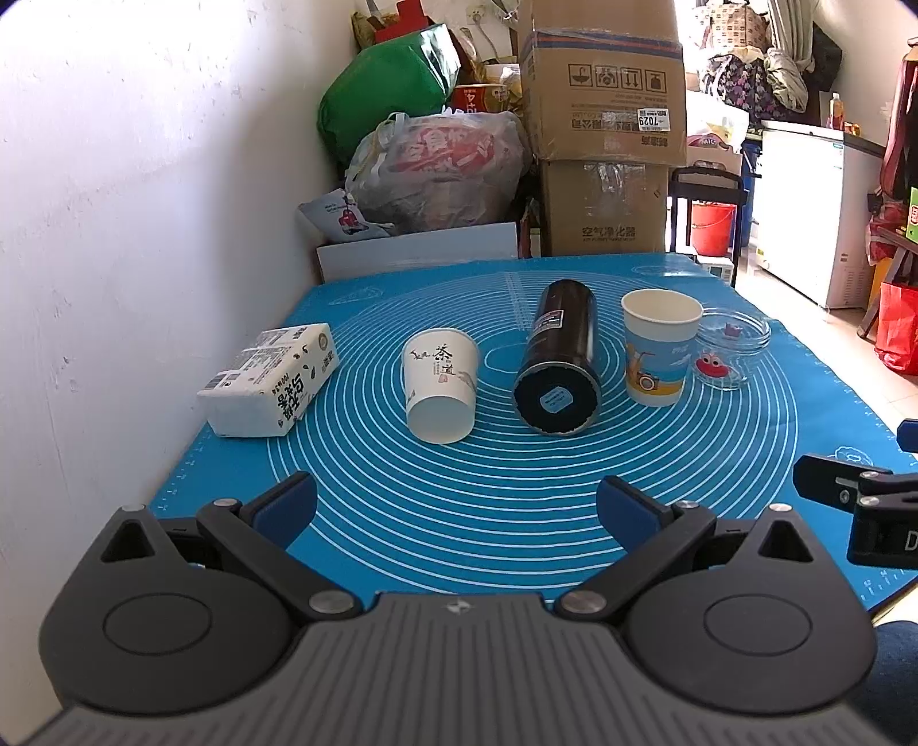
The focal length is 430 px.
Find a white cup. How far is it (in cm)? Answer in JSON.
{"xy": [438, 358], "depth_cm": 33.1}
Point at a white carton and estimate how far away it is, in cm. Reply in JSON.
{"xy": [275, 376], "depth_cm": 34.3}
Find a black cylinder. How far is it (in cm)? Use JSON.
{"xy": [556, 389], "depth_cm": 30.6}
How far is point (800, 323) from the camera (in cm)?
135.6
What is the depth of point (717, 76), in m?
1.621
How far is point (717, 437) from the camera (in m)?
0.294
